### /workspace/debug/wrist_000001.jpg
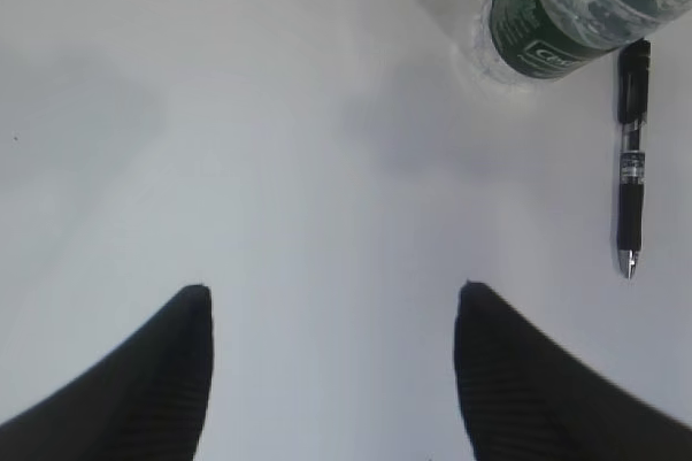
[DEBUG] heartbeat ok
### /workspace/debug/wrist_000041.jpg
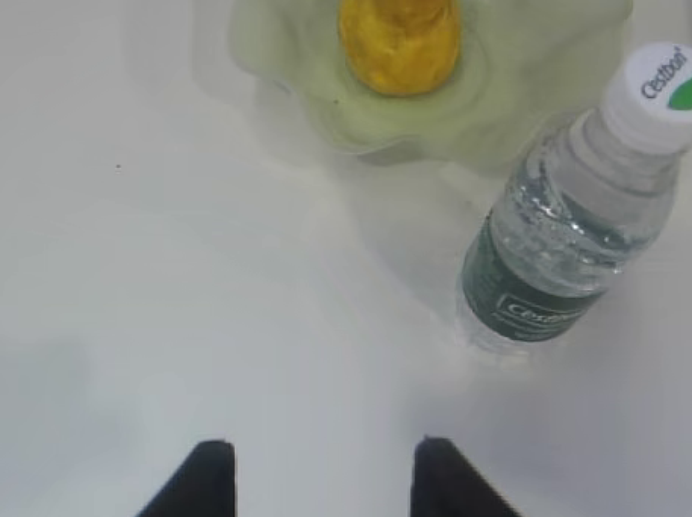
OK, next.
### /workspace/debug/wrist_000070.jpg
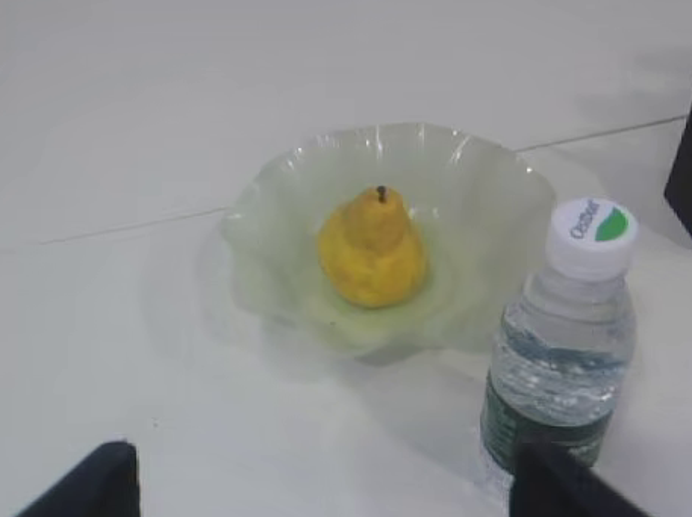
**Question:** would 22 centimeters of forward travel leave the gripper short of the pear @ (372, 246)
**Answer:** yes

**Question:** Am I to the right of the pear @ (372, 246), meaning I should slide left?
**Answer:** no

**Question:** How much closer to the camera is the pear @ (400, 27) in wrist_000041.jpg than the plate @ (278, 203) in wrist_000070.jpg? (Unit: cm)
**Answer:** 14.0 centimeters

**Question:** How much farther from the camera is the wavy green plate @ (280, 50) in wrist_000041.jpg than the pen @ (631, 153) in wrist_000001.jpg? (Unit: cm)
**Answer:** 8.4 centimeters

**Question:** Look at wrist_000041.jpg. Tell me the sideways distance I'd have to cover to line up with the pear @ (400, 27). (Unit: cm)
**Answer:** right 4.3 centimeters

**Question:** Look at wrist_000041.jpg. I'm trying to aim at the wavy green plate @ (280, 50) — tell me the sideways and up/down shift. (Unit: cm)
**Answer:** left 2.0 centimeters, then up 5.2 centimeters

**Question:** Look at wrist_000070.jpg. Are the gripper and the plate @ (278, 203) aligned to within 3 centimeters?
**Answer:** no

